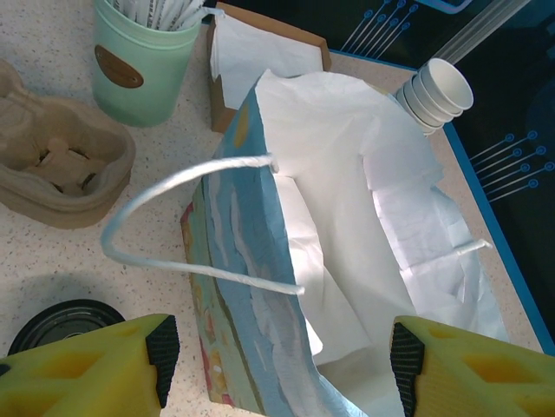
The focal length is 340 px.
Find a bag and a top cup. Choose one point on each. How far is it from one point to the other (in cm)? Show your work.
Bag: pixel (349, 152), depth ~ 29.3 cm
Top cup: pixel (446, 84), depth ~ 49.4 cm
Offset in the image plane ~ 22.9 cm
Depth offset = 49.4 - 29.3 = 20.1 cm
Straight-line distance = sqrt(offset in the image plane**2 + depth offset**2) = sqrt(22.9**2 + 20.1**2) = 30.5 cm
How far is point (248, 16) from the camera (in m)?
0.55
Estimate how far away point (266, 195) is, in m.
0.17
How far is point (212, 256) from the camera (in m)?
0.28
